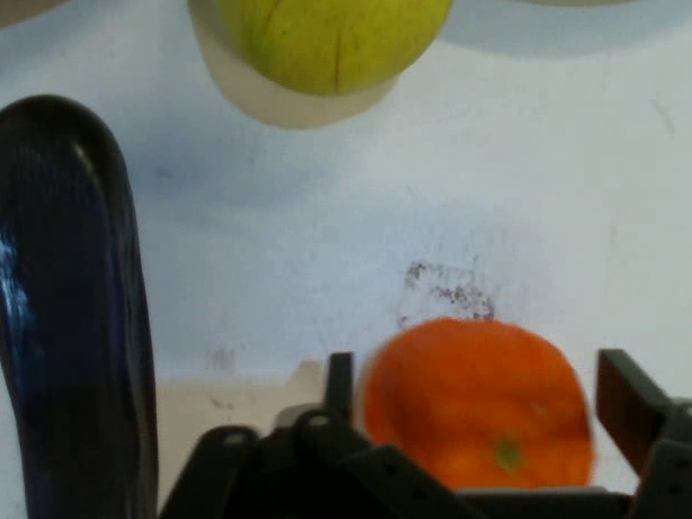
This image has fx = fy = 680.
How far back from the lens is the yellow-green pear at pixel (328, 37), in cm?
18.8
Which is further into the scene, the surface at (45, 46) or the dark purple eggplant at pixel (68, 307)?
surface at (45, 46)
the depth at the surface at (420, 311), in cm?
23.4
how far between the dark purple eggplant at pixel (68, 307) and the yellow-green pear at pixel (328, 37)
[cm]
10.2
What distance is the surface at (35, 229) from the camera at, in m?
0.182
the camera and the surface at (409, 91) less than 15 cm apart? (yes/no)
no
